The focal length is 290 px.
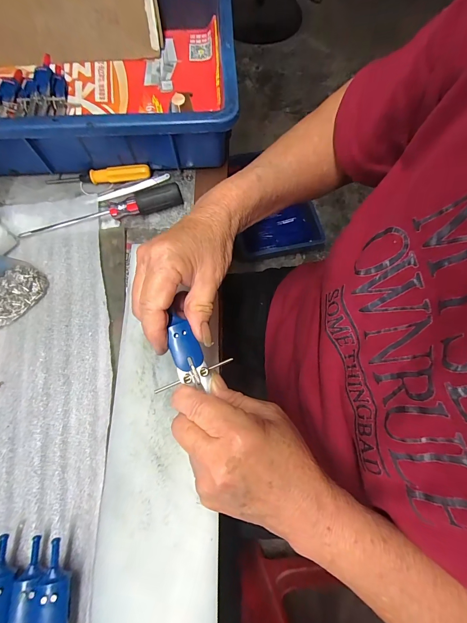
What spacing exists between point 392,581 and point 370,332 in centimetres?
14.8

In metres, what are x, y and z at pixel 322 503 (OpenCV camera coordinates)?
(0.053, 0.115, 0.176)

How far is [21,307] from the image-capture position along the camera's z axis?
28.9cm

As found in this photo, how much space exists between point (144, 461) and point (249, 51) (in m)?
1.924

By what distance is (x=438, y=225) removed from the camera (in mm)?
150

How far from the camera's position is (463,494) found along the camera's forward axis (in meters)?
0.144

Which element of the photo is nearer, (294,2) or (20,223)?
(20,223)

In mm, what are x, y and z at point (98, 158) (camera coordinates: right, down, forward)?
(-152, -171, 329)

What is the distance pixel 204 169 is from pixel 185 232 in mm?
189

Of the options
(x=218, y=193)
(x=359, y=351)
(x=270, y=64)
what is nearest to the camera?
(x=359, y=351)

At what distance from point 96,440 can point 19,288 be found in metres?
0.167

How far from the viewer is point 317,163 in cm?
25.5

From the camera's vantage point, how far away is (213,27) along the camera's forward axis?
0.422 meters

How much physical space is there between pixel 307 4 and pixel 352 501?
2.311 m

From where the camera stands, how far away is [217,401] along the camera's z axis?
0.189 meters

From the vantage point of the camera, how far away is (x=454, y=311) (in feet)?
0.463

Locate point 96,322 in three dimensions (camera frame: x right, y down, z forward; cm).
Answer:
(-13.3, 1.0, 28.5)

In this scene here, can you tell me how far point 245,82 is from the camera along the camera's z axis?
1405mm

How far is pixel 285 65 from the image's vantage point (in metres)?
1.495

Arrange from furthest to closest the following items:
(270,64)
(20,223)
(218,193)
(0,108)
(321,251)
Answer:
(270,64) → (321,251) → (0,108) → (20,223) → (218,193)

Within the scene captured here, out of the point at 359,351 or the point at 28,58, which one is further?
the point at 28,58

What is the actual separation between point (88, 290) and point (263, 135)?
4.231ft
